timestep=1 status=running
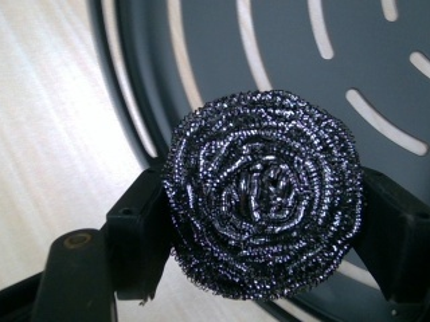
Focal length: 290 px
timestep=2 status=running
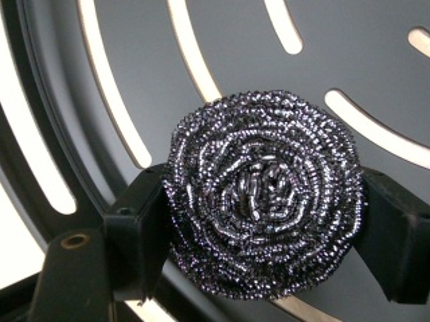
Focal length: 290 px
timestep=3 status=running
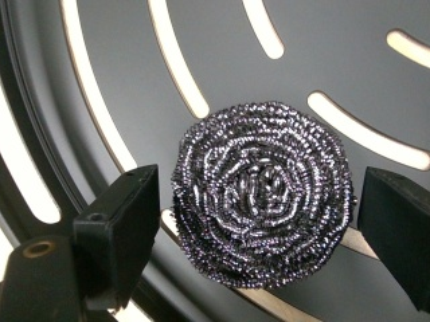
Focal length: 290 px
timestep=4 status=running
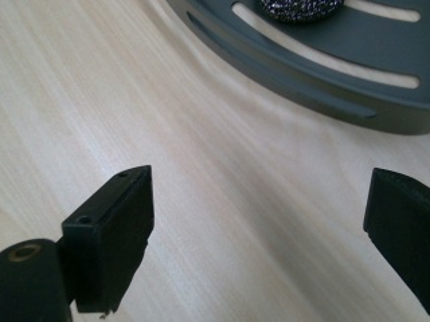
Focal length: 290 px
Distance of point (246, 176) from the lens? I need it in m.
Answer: 0.165 m
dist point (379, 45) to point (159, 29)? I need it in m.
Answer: 0.133 m
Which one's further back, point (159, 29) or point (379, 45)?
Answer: Point (159, 29)
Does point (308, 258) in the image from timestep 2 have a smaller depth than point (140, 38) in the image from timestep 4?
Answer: Yes
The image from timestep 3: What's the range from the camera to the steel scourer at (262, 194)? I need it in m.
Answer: 0.078 m
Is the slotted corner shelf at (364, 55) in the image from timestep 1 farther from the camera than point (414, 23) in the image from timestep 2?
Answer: Yes
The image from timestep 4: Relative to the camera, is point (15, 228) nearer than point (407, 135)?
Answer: No
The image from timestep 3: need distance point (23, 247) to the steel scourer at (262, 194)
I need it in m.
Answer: 0.057 m
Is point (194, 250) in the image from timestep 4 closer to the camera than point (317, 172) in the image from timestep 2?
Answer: No
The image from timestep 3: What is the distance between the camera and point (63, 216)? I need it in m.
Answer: 0.136 m
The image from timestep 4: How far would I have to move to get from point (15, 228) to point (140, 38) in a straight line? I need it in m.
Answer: 0.141 m
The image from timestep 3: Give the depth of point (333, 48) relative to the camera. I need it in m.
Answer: 0.120 m
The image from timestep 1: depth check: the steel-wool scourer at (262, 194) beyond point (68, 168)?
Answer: No
